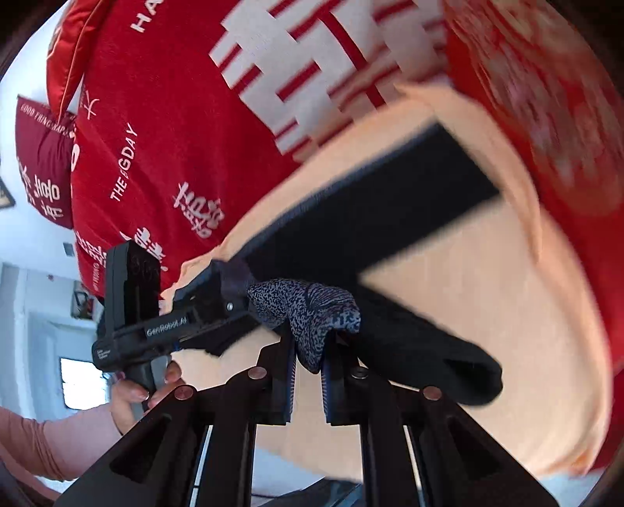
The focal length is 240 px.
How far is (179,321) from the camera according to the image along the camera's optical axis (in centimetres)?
16.5

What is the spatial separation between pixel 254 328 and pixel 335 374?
0.33 meters

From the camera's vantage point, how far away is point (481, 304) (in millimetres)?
174

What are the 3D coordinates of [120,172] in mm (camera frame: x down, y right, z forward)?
(-243, -489, 453)

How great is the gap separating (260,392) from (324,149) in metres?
0.39

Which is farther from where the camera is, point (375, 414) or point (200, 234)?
point (200, 234)

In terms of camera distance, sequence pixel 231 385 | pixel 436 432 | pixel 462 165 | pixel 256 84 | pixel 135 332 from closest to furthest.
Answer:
1. pixel 436 432
2. pixel 231 385
3. pixel 135 332
4. pixel 462 165
5. pixel 256 84

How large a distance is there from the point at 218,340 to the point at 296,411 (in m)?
0.26

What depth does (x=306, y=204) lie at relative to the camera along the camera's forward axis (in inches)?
14.58

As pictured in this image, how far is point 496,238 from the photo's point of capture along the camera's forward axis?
0.574ft

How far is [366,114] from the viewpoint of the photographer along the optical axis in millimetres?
319

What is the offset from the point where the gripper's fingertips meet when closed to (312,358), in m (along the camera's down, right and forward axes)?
(0.006, 0.001, -0.028)

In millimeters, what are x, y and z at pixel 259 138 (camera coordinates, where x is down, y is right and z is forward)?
(-211, -78, 356)

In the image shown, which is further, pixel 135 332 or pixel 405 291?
pixel 405 291

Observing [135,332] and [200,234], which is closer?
[135,332]

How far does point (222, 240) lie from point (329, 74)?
0.46 m

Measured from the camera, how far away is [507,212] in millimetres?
169

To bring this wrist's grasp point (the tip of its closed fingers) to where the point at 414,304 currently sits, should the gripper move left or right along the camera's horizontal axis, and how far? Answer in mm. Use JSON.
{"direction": "right", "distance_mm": 109}

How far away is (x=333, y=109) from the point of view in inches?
12.11

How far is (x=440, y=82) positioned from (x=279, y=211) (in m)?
0.35

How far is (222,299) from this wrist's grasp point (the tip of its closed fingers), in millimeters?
94

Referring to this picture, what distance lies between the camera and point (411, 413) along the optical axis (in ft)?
0.20

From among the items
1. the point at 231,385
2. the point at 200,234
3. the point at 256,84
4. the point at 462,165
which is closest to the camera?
the point at 231,385

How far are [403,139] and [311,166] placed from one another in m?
0.17

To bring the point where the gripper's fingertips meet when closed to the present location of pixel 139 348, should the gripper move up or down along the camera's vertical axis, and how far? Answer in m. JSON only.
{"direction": "down", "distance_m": 0.030}

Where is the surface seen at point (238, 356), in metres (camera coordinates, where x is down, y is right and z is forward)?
(0.171, -0.127, 0.412)

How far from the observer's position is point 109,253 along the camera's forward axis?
7.18 inches
